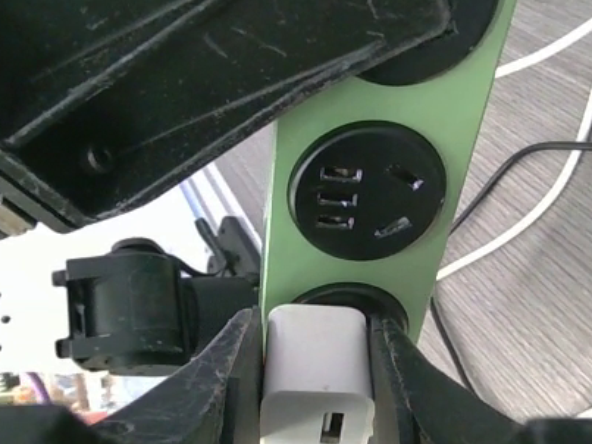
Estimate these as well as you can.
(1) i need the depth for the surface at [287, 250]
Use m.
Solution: 0.135
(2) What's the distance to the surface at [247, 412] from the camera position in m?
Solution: 0.101
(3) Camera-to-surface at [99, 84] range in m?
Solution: 0.101
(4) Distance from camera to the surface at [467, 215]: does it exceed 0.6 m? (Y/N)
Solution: N
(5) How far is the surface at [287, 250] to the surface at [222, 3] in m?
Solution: 0.058
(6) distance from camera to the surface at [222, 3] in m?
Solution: 0.097
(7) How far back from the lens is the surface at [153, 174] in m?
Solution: 0.115
